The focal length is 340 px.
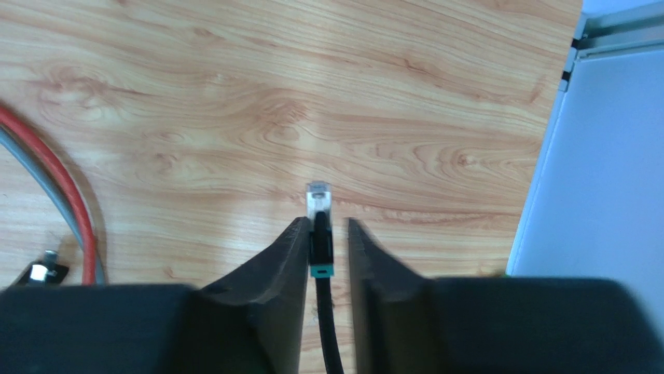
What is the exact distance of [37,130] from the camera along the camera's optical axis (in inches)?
7.49

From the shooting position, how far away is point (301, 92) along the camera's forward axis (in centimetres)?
23.1

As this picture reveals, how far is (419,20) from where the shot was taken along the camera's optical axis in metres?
0.245

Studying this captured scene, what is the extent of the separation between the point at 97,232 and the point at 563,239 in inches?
16.40

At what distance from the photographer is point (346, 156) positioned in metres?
0.251

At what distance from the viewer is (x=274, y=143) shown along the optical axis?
0.233m

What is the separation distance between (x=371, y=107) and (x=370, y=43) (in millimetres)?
44

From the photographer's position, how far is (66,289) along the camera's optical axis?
1.34 inches

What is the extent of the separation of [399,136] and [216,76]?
0.459 ft

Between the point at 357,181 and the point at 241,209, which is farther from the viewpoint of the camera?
the point at 357,181

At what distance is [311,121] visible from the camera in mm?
238

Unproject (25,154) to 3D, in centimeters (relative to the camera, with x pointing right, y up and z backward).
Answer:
(-17.3, 1.8, -19.0)

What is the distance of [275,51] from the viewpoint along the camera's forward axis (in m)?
0.220

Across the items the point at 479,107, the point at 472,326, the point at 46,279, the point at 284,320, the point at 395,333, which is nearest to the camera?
the point at 472,326

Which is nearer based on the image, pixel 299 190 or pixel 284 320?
pixel 284 320

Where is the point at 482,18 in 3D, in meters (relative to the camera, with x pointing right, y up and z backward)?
(0.121, 0.131, -0.260)

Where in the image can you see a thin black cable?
[318, 206]

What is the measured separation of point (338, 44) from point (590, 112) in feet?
0.891
